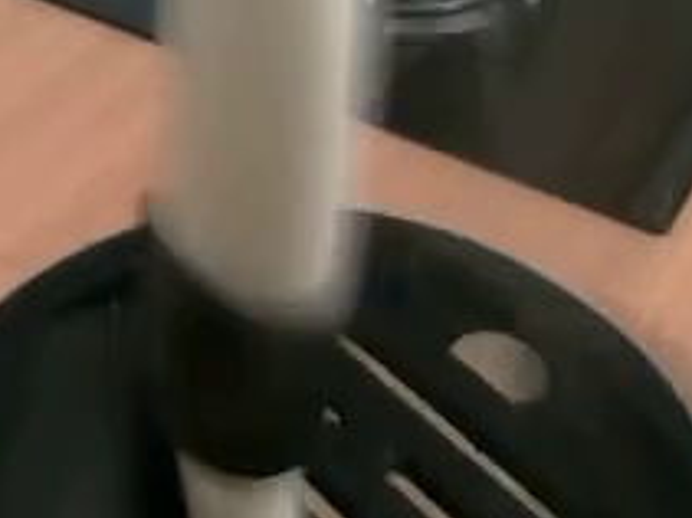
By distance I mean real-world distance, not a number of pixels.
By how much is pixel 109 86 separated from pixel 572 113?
25.9 centimetres

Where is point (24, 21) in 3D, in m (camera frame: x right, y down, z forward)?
(-0.201, -0.147, 0.671)

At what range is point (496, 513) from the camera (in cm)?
18.4

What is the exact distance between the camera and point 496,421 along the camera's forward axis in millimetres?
199

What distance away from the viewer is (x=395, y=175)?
54.8 cm

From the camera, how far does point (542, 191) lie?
0.548 metres

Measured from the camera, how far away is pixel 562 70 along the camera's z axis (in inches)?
24.57

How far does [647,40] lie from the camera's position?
0.647 meters

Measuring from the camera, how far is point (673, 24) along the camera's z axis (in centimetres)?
65.8

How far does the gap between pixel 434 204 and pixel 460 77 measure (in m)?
0.114

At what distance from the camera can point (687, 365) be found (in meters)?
0.468

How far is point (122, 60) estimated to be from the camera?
0.647 m

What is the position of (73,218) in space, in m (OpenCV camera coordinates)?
(-0.137, -0.020, 0.533)

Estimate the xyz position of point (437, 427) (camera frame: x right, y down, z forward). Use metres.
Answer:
(0.017, 0.031, 0.198)
